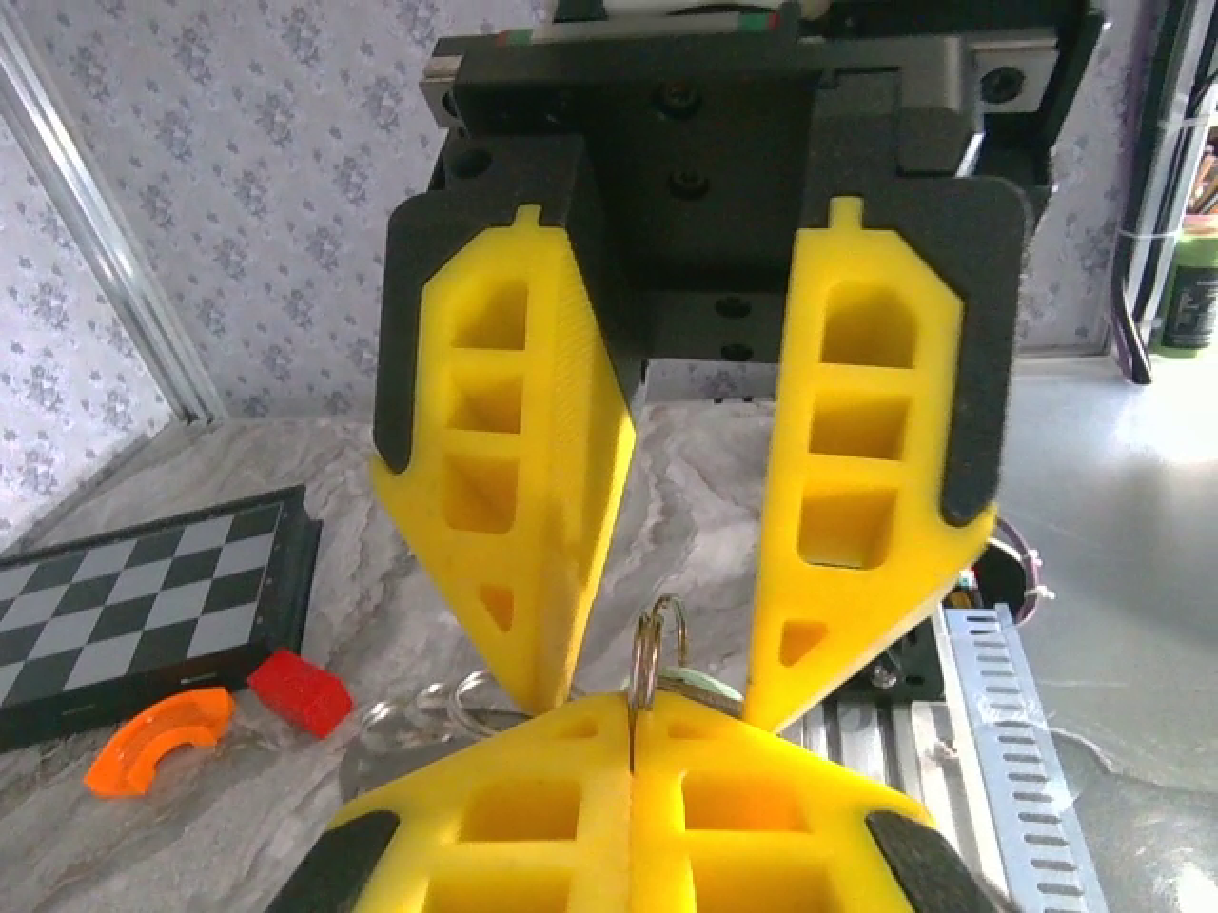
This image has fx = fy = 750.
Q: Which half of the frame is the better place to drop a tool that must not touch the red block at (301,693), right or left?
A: right
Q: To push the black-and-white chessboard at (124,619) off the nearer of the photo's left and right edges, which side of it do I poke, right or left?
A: right
